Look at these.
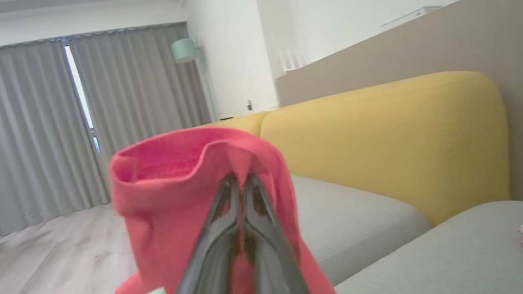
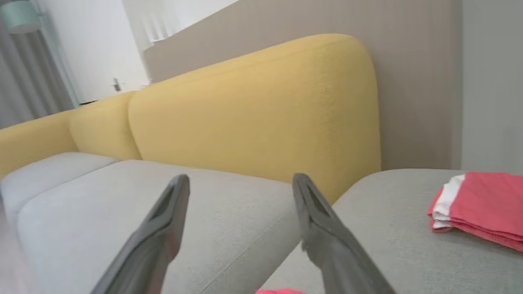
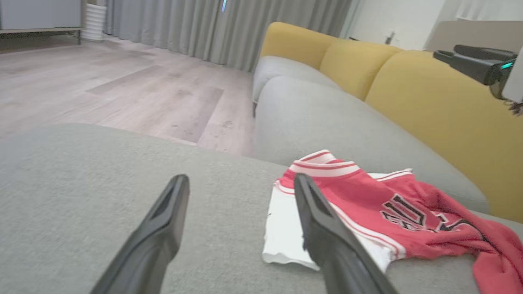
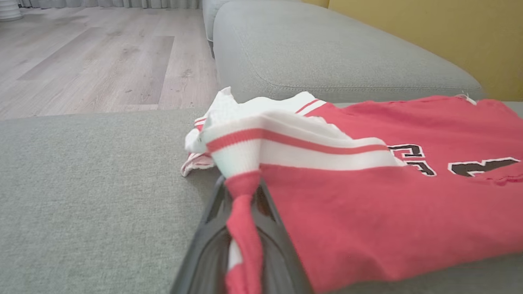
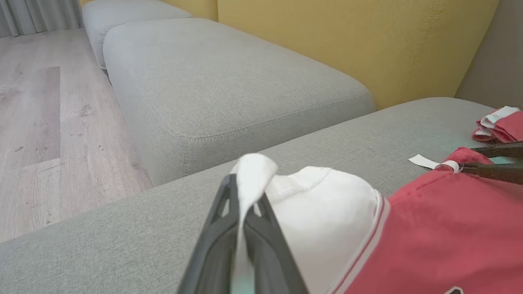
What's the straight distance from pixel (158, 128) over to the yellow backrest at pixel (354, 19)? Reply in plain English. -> Pixel (158, 128) and the yellow backrest at pixel (354, 19) sit about 604mm from each other.
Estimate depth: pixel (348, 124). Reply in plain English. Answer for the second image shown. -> Pixel (348, 124) appears at a camera distance of 668mm.
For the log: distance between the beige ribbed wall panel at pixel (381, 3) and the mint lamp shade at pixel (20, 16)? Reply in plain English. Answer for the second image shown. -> As the crow flies, the beige ribbed wall panel at pixel (381, 3) to the mint lamp shade at pixel (20, 16) is 2835mm.
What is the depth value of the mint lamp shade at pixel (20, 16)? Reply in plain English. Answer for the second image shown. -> The camera sees the mint lamp shade at pixel (20, 16) at a depth of 2086mm.
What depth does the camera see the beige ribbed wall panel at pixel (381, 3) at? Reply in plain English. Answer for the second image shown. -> The camera is separated from the beige ribbed wall panel at pixel (381, 3) by 746mm.
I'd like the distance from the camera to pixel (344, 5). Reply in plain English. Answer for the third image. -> The camera sees pixel (344, 5) at a depth of 3332mm.
